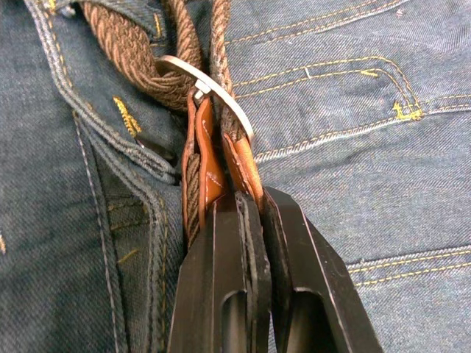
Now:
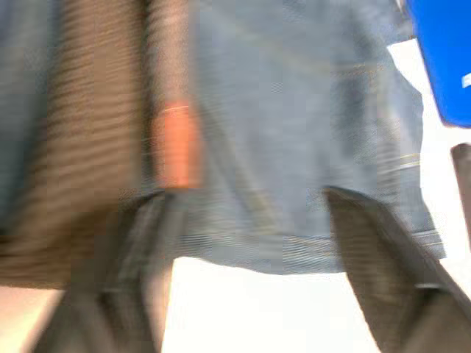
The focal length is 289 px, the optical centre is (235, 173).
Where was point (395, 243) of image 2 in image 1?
on the gripper
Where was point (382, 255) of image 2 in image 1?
on the gripper
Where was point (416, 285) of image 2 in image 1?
on the gripper
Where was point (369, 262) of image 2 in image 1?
on the gripper
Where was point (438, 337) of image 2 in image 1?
on the gripper
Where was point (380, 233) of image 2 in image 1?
on the gripper
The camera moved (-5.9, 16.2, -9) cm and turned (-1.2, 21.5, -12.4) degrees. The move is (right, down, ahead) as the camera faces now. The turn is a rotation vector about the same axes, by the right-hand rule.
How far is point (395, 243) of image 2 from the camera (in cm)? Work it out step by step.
Same point in image 1: it moves with the camera, so can't triangulate
Estimated depth ≈ 6.3 cm
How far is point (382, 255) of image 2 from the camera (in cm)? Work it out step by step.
Same point in image 1: it moves with the camera, so can't triangulate
Estimated depth ≈ 6.5 cm
